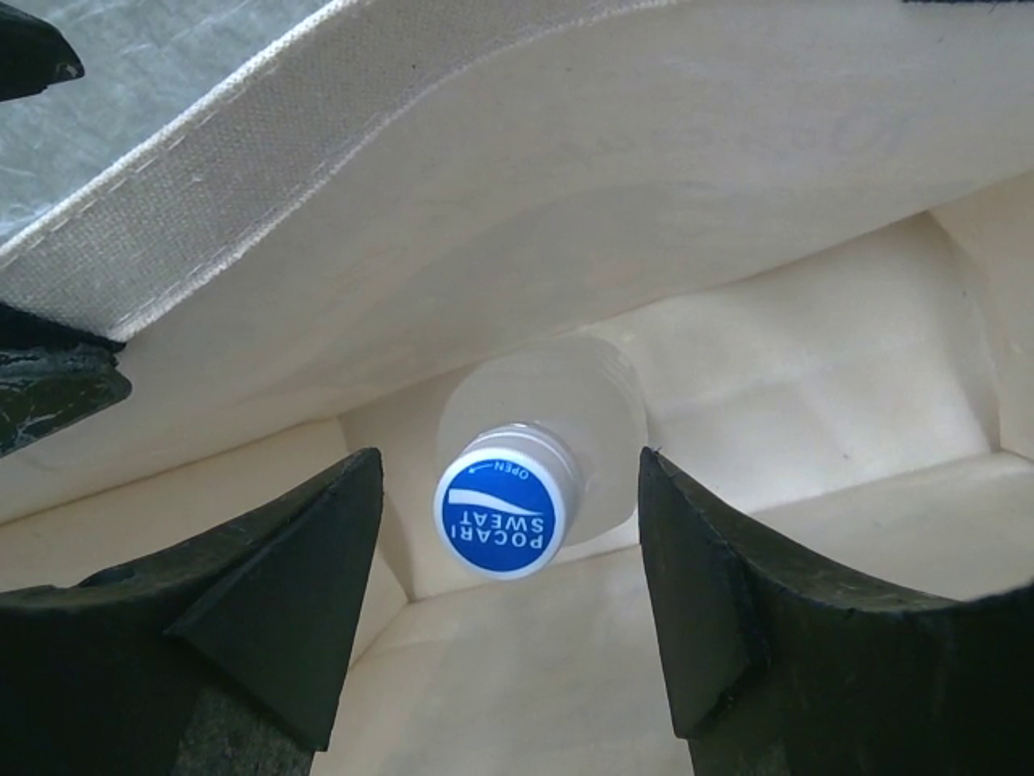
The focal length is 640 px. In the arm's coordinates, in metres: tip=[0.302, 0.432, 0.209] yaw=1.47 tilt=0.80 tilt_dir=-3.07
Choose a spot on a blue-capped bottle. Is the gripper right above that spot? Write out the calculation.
Blue-capped bottle: at (558, 497)
Where the gripper would land: (506, 463)
Error right in the picture ~ 0.015 m
Error up in the picture ~ -0.003 m
Picture right, in the arm's axes = (cos(yaw), sin(yaw)) = (cos(1.47), sin(1.47)) = (0.101, 0.995)
Picture up, in the arm's axes = (-sin(yaw), cos(yaw)) = (-0.995, 0.101)
Move = error right * picture right + error up * picture up = 0.015 * (0.101, 0.995) + (-0.003) * (-0.995, 0.101) = (0.005, 0.015) m
Target = tip + move = (0.302, 0.432) + (0.005, 0.015) = (0.307, 0.447) m
Length of the move = sqrt(0.005**2 + 0.015**2) = 0.016 m
Lined up (within 0.02 m)? 0.016 < 0.02, so yes
